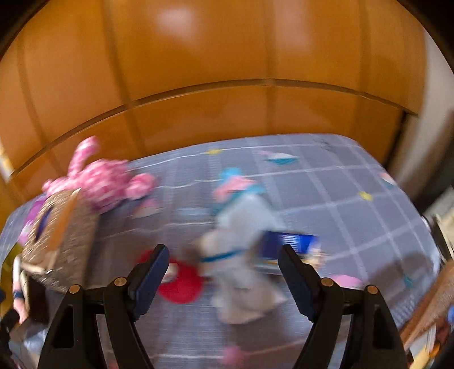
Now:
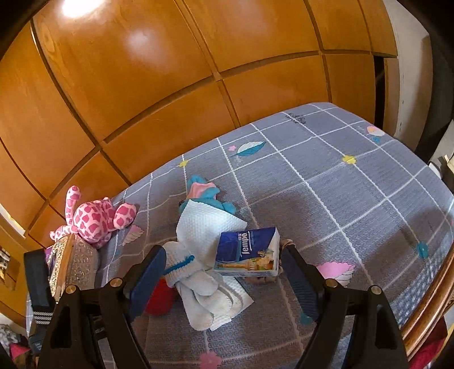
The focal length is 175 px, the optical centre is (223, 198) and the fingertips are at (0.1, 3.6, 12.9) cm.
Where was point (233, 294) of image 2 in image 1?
[268, 290]
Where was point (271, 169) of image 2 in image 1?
[301, 184]
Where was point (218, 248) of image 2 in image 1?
[263, 244]
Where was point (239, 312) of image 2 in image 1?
[270, 308]
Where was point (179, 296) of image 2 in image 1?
[212, 286]
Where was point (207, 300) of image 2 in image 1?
[241, 293]
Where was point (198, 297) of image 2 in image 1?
[234, 289]
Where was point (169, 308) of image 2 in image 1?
[194, 298]
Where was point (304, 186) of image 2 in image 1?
[328, 207]
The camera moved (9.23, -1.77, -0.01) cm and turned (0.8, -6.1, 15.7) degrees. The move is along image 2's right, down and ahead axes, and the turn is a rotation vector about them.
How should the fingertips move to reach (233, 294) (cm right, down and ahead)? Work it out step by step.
In image 1: (268, 290)
Lens distortion: too large to triangulate
Depth by eye ≈ 18.4 cm
Right of the camera ≈ 1.2 cm
Down from the camera ≈ 11.3 cm
Offset = (right, down, depth) - fingertips = (1.2, 11.3, 18.4) - (0.1, 3.6, 12.9) = (1.1, 7.7, 5.5) cm
Between the fingers? no
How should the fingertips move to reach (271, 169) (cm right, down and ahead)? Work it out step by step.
In image 1: (301, 184)
Lens distortion: too large to triangulate
Depth by eye ≈ 31.7 cm
Right of the camera ≈ 9.0 cm
Down from the camera ≈ -5.4 cm
Offset = (right, down, depth) - fingertips = (9.0, -5.4, 31.7) - (0.1, 3.6, 12.9) = (8.9, -9.0, 18.8) cm
Between the fingers? no
